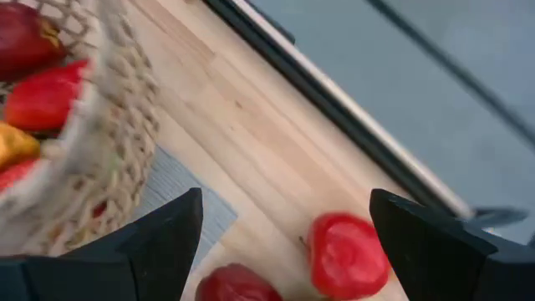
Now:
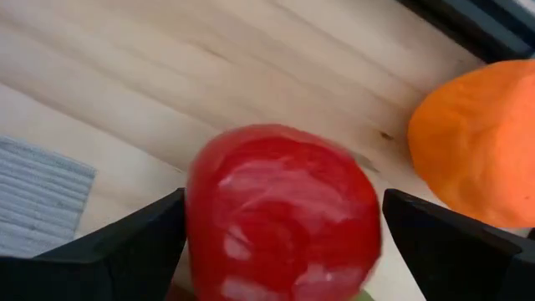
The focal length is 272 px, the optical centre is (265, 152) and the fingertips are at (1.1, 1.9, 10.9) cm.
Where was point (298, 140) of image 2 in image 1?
[355, 218]
